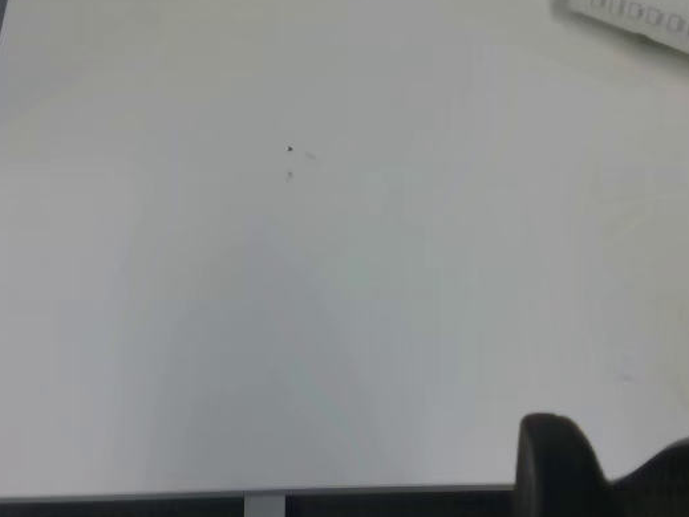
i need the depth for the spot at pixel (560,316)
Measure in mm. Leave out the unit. 504
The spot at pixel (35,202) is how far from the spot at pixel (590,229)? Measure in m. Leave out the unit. 0.369
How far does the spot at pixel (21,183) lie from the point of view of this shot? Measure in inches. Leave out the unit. 22.1
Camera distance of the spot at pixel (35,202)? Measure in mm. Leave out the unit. 553
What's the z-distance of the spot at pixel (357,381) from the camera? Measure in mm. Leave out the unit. 486
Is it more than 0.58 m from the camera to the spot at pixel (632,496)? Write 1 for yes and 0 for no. 1
